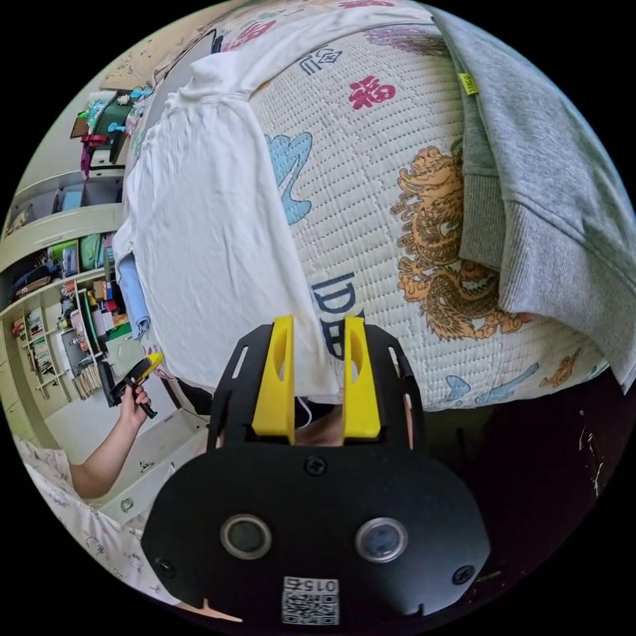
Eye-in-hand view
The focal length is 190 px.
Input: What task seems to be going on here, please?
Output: Someone seems to be using hand-held grippers to handle clothes on a bed, perhaps to fold or arrange them.
Input: the depth at the patterned quilt at (397, 218)?
Output: 11.0 centimeters.
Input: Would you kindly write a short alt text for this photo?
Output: Fisheye view from a gripper over a bed with clothes laid on a patterned cover, with cluttered shelves to the left.
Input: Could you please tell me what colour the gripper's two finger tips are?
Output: Bright yellow
